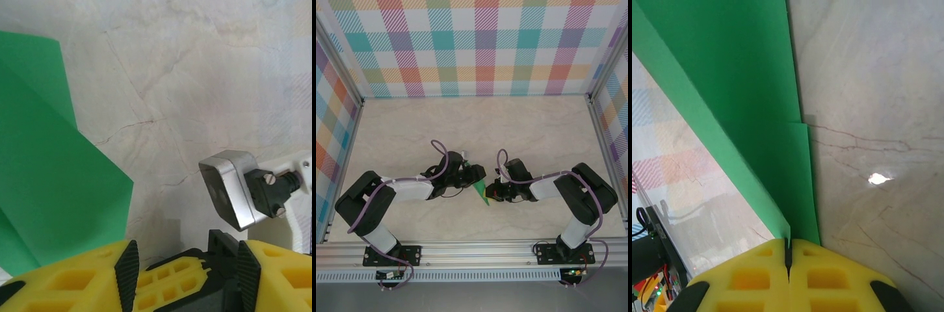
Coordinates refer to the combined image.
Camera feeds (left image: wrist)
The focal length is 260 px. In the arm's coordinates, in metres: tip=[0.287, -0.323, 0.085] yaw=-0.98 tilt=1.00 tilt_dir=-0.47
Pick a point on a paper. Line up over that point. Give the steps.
Paper: pixel (40, 163)
Where the gripper would land: (85, 223)
Gap right in the image ≈ -0.022 m
Gap up in the image ≈ 0.033 m
Image right, in the arm's axes = (cos(yaw), sin(yaw)) = (cos(-0.98), sin(-0.98)) = (0.557, -0.830)
Image up, in the arm's axes = (-sin(yaw), cos(yaw)) = (0.830, 0.557)
Move = gap right * image right + gap up * image up = -0.022 * (0.557, -0.830) + 0.033 * (0.830, 0.557) = (0.015, 0.037) m
New position = tip + move = (0.287, -0.323) + (0.015, 0.037) = (0.302, -0.286) m
Length of the move = sqrt(0.015^2 + 0.037^2) = 0.040 m
Lined up before the move (within 0.02 m)? 0.040 >= 0.02, so no
